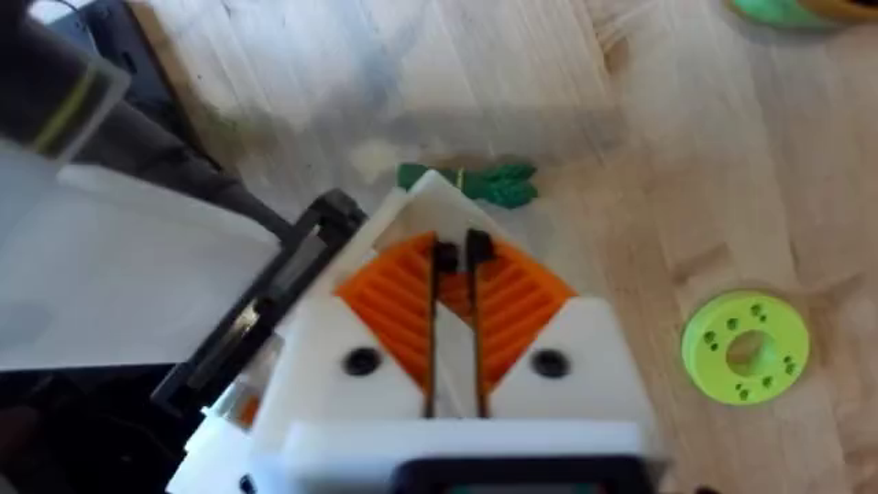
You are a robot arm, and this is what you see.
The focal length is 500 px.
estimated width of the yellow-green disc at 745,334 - 90 millimeters.
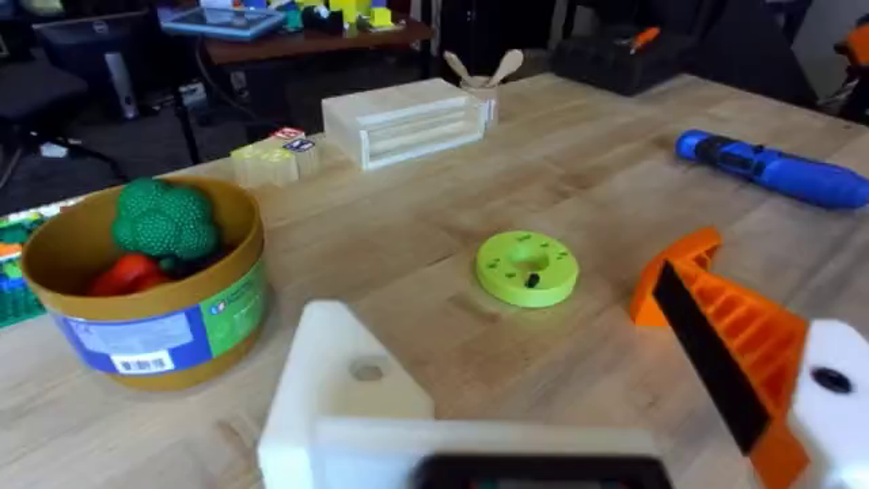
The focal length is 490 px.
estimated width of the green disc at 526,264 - 87 millimeters.
